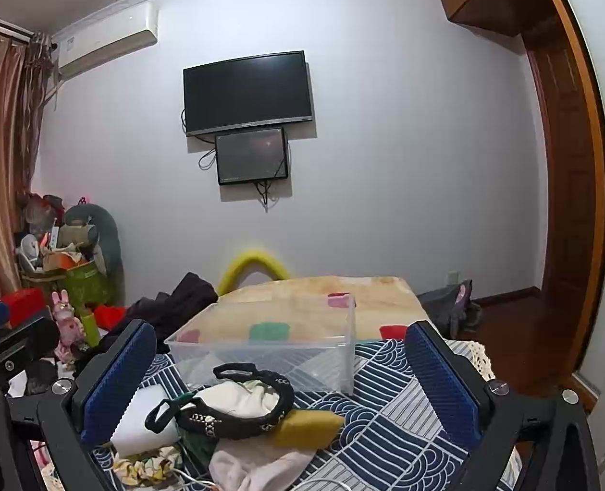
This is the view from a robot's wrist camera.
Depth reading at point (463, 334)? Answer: 1.55 metres
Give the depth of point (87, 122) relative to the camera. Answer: 1.54 metres
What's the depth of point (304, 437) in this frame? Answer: 0.25 metres
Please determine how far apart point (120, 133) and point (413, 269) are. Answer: 2.07 metres
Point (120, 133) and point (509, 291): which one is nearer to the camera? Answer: point (120, 133)
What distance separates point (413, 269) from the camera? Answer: 1.78 metres
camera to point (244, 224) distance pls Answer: 1.71 metres
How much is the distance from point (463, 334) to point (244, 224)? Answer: 1.48 metres
